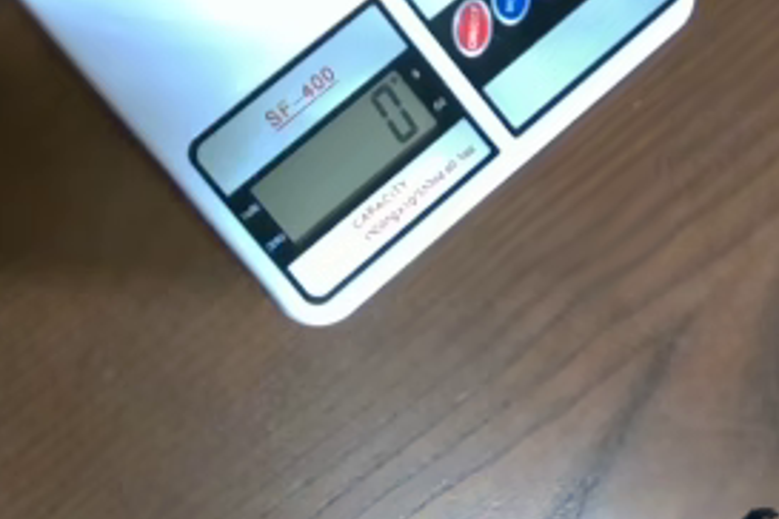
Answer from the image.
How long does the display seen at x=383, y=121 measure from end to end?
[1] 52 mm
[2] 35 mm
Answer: 1
